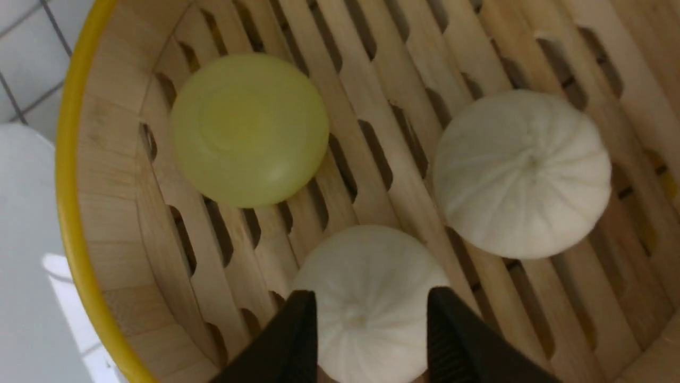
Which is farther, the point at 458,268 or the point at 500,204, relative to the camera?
the point at 458,268

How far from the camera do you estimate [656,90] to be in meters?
0.17

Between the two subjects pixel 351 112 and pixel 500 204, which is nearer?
pixel 500 204

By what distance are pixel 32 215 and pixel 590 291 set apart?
0.801 feet

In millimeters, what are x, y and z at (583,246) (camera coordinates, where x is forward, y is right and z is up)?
(166, 80, -16)

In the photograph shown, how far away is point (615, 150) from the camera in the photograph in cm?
16.9

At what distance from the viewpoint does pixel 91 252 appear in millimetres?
161

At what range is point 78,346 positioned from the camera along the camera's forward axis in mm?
222

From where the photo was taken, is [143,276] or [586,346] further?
[143,276]

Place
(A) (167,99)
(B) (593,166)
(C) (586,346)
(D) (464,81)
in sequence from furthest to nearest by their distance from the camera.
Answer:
(A) (167,99) → (D) (464,81) → (C) (586,346) → (B) (593,166)

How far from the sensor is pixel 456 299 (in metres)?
0.11

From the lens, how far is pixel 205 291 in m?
0.19

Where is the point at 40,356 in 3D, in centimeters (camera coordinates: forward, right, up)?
(22.6, -14.5, -7.3)

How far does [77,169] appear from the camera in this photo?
0.17 metres

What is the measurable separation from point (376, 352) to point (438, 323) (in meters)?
0.04

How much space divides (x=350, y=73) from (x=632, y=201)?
11.2cm

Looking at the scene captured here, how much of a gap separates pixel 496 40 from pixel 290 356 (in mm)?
145

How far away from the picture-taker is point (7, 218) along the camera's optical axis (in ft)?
0.77

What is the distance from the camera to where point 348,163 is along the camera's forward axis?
0.19 m

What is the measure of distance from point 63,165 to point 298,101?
0.270 feet

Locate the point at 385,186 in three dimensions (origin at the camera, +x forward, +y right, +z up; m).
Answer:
(0.186, 0.014, 0.005)

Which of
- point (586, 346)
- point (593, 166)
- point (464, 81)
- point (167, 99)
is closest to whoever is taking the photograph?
point (593, 166)

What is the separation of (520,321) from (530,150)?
2.51 inches
